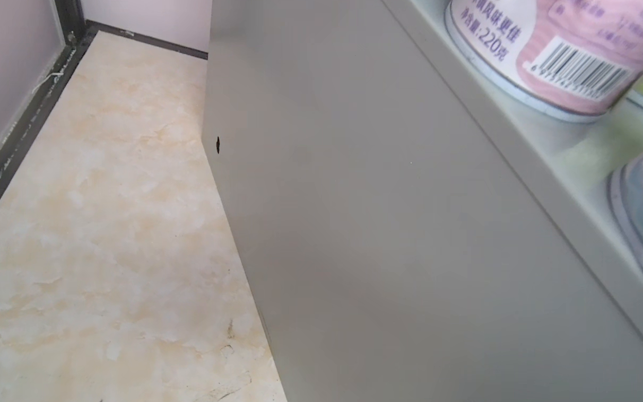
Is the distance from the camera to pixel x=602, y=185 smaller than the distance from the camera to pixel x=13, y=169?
Yes
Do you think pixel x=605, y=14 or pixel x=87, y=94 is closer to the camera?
Pixel x=605, y=14
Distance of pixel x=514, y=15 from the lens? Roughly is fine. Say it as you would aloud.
Thirteen centimetres
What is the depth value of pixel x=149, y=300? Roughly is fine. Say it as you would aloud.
Thirty-eight centimetres
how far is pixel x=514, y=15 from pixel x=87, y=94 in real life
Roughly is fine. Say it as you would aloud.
Fifty-seven centimetres
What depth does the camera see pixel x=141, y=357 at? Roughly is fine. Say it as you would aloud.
Thirty-four centimetres
